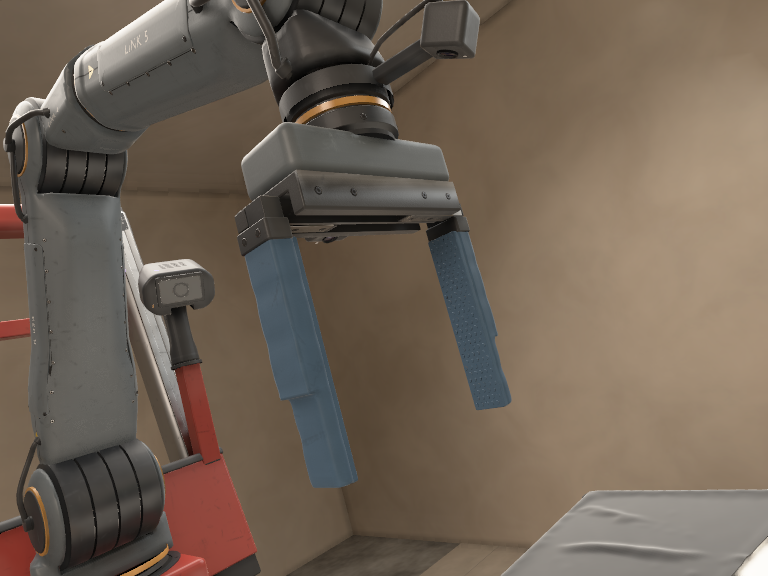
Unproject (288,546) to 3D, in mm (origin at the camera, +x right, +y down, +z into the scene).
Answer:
(-587, 1589, 3162)

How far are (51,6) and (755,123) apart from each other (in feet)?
7.779

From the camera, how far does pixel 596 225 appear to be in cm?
215.6

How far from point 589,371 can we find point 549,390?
0.221 m

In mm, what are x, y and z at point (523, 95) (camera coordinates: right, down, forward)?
(630, -869, 2322)

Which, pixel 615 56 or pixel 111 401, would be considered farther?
pixel 615 56

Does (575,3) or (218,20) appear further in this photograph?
(575,3)

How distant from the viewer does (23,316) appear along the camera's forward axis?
2.569 meters

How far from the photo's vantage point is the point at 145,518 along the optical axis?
2.042 feet

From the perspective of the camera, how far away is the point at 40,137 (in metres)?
0.538

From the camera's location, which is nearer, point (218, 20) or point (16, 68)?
point (218, 20)

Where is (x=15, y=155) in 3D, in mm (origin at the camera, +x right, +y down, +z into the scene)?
(-401, -144, 559)

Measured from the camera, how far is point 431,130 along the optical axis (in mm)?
2697

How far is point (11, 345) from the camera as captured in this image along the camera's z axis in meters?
2.502

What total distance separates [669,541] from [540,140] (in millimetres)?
1889

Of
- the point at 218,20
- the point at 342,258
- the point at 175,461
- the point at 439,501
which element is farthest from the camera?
the point at 342,258

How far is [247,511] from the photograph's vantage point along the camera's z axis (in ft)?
10.013

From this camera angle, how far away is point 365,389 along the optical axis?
3.261 meters

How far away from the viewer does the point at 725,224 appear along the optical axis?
1840mm

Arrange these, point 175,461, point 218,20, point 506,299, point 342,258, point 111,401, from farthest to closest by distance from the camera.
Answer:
point 342,258 > point 506,299 > point 175,461 > point 111,401 > point 218,20

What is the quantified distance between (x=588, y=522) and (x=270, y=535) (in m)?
2.710

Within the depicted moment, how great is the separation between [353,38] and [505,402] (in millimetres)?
241

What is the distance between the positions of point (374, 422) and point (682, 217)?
2.079 meters
